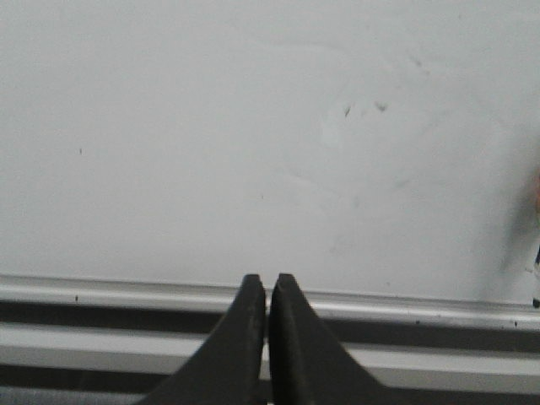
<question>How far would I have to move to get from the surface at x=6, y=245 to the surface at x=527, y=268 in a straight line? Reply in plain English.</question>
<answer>I get 319mm.</answer>
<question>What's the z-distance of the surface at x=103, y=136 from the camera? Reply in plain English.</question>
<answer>Maybe 227mm.</answer>
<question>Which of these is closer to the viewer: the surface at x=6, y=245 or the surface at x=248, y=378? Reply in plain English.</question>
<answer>Pretty sure it's the surface at x=248, y=378.</answer>
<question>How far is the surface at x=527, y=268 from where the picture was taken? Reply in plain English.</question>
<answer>It's roughly 257mm from the lens.</answer>
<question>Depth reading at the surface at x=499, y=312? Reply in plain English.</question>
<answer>That's 270mm.</answer>
